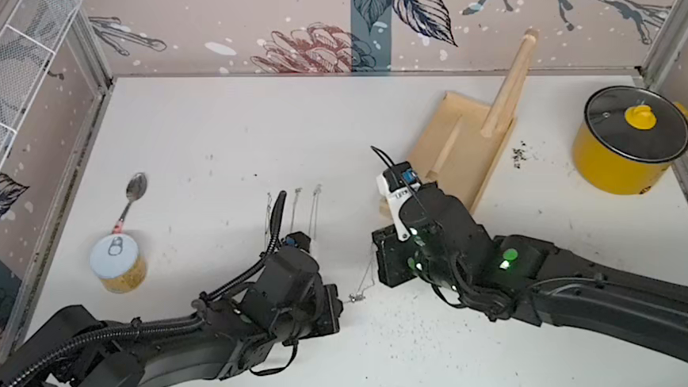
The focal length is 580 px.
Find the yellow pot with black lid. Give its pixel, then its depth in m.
(629, 136), 0.969 m
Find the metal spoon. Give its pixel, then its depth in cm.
(136, 185), 103.7 cm
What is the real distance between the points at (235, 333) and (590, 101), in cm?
72.6
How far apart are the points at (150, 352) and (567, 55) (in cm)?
103.3
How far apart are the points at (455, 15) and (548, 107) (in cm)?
27.3
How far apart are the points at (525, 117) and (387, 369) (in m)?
0.571
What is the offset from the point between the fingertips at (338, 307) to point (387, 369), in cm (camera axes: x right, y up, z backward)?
7.2, -7.7, 4.5
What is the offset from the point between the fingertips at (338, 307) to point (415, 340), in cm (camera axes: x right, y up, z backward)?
11.7, -4.4, 2.2
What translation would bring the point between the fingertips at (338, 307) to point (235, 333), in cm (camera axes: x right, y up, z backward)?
-11.0, 5.4, 26.2
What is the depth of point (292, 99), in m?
1.221
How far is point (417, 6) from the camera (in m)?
1.161
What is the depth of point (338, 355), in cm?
86.5
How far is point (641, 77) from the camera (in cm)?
126.5
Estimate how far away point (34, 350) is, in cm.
46.7
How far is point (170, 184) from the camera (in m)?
1.057
